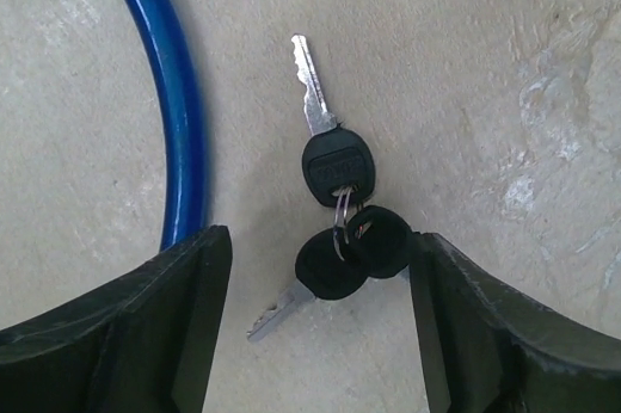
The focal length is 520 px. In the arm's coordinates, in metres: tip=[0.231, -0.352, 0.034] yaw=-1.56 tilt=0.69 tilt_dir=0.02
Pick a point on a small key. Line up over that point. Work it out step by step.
Small key: pixel (339, 165)
Spot straight below the gripper: (320, 225)
Error right in the image ~ 0.005 m
Error up in the image ~ 0.019 m
Image right, in the arm's axes = (cos(yaw), sin(yaw)) = (cos(-1.56), sin(-1.56)) = (0.011, -1.000)
Image up, in the arm's axes = (-sin(yaw), cos(yaw)) = (1.000, 0.011)
Move = error right * image right + error up * image up = 0.005 * (0.011, -1.000) + 0.019 * (1.000, 0.011) = (0.019, -0.005) m
New position = tip + move = (0.231, -0.352) + (0.019, -0.005) = (0.250, -0.357) m
Length of the move = sqrt(0.019**2 + (-0.005)**2) = 0.01965 m
Lined up to begin with (within 0.02 m)? 0.01965 < 0.02, so yes
